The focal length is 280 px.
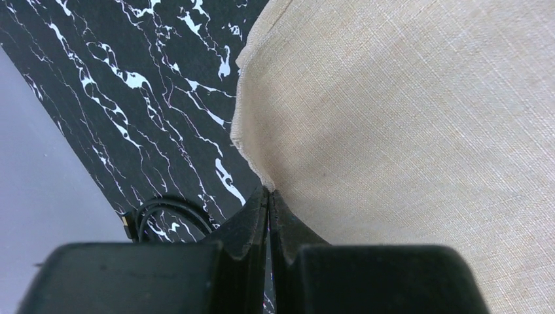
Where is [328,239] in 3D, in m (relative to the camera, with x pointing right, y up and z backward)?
(0.039, -0.056, -0.196)

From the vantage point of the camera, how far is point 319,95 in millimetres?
165

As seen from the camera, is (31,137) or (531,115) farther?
(31,137)

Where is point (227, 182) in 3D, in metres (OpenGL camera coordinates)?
(-0.037, -0.019, -0.234)

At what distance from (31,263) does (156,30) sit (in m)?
0.28

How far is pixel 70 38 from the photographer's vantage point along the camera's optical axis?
0.27 m

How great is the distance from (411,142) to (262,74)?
0.315 feet

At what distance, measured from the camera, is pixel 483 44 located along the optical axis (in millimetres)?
123

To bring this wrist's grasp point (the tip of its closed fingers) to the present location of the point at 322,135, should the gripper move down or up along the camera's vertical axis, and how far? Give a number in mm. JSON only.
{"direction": "up", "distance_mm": 32}

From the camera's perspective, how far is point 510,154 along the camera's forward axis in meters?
0.13

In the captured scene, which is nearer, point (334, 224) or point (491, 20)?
point (491, 20)

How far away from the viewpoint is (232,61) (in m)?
0.19

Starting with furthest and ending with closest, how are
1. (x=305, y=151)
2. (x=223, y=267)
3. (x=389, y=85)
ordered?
(x=305, y=151) → (x=389, y=85) → (x=223, y=267)

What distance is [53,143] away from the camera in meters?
0.35

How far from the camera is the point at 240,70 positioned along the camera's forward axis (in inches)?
7.28

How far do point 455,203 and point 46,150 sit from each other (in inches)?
16.94

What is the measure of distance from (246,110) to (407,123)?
97 mm

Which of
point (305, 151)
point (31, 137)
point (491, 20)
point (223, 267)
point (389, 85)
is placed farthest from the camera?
point (31, 137)

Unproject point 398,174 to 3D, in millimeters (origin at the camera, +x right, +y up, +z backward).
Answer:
(72, -9, -161)

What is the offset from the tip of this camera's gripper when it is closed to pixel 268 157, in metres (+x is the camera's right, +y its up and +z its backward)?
(0.000, 0.019, -0.043)

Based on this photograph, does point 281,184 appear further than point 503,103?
Yes

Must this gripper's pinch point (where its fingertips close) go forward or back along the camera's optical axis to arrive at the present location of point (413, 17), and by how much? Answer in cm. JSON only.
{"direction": "back", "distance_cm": 1.8}

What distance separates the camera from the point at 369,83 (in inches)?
5.93

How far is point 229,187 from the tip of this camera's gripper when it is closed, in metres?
0.09

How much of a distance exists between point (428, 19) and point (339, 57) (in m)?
0.04

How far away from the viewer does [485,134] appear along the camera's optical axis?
0.439 ft

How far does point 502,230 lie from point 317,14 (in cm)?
14.8
